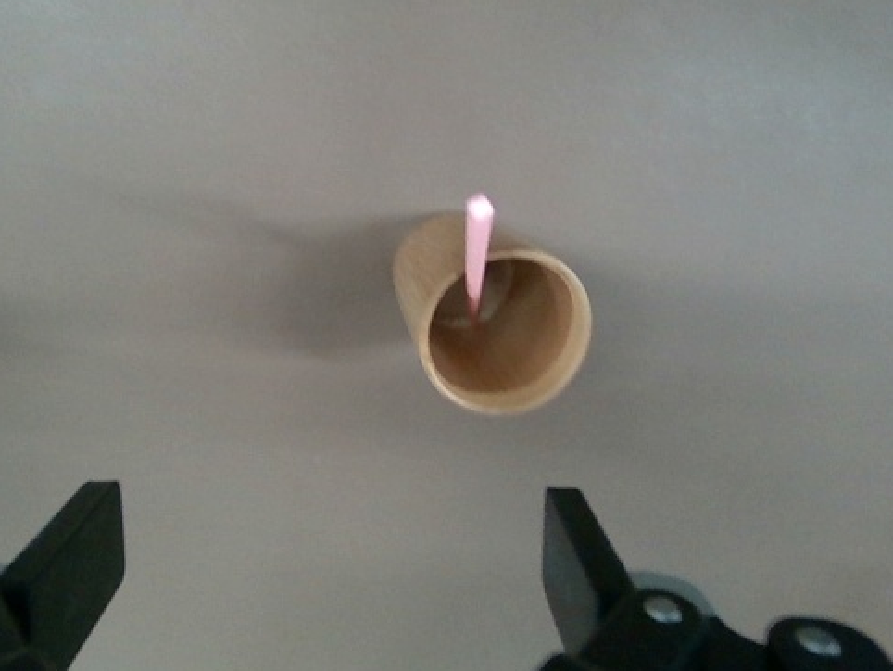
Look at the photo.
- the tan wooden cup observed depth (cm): 41.4
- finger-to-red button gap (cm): no red button in view
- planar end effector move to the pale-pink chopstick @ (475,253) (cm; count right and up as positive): [+4.8, +4.0]
